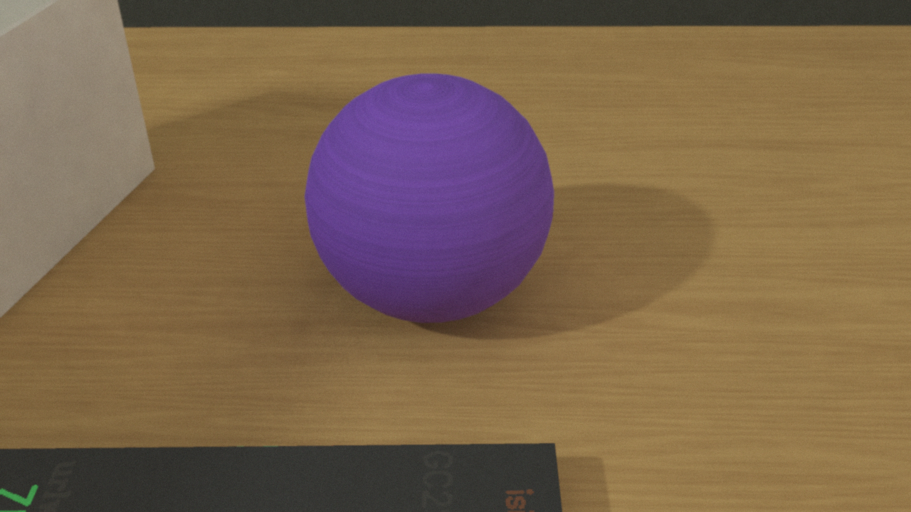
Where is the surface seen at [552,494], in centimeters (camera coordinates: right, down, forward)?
(2.1, 5.1, 21.6)

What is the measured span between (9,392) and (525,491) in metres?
0.139

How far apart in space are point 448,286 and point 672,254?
90 millimetres

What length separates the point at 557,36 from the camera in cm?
43.8

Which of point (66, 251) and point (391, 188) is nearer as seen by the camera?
point (391, 188)

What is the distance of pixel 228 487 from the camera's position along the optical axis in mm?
219

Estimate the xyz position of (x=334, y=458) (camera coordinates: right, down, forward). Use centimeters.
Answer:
(-2.7, 4.5, 22.5)

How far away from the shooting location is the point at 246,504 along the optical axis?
215mm

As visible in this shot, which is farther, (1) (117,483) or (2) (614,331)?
(2) (614,331)

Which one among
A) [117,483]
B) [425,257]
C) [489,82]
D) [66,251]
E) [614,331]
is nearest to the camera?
[117,483]

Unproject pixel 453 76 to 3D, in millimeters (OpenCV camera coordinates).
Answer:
(-1, -47, 263)

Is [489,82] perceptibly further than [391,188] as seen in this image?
Yes

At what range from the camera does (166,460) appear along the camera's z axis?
0.739 feet

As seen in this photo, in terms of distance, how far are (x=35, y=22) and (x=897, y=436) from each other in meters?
0.252

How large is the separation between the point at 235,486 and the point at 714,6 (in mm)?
483

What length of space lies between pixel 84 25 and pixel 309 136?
9.3 centimetres

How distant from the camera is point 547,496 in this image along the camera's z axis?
215 mm

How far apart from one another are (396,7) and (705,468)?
0.440 m

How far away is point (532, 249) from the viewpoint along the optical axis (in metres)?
0.256

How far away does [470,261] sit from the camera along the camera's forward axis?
9.60 inches

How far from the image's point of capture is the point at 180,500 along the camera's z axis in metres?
0.216

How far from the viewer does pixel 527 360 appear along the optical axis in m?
0.267

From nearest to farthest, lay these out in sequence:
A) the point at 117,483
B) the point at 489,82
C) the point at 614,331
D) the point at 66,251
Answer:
the point at 117,483 < the point at 614,331 < the point at 66,251 < the point at 489,82
